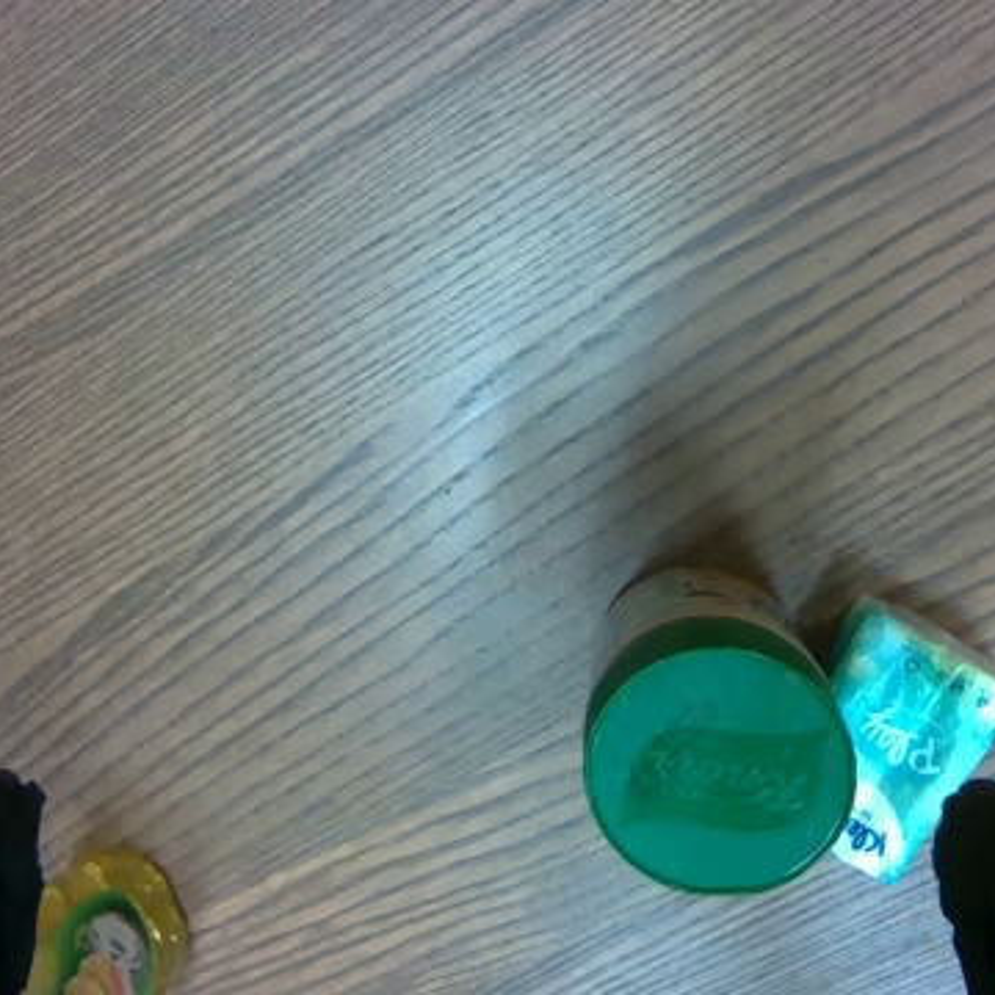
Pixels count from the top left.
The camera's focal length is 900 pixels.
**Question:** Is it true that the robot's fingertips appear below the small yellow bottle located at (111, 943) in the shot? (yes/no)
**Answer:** No

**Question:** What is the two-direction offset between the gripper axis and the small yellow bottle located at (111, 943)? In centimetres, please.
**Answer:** 14 centimetres left, then 20 centimetres down

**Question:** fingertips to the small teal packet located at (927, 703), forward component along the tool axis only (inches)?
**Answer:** ~6 inches

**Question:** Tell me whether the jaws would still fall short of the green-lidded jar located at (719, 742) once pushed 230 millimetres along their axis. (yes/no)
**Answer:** No

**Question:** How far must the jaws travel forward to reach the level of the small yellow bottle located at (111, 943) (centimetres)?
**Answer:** ~14 centimetres

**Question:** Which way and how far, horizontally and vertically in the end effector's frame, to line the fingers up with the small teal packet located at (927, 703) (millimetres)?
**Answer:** 122 millimetres right, then 95 millimetres down

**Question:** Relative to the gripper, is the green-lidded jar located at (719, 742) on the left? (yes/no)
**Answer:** No

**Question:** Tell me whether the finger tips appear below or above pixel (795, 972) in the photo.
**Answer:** Above

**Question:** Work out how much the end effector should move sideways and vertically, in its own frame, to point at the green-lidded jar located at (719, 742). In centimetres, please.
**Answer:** 5 centimetres right, then 7 centimetres down

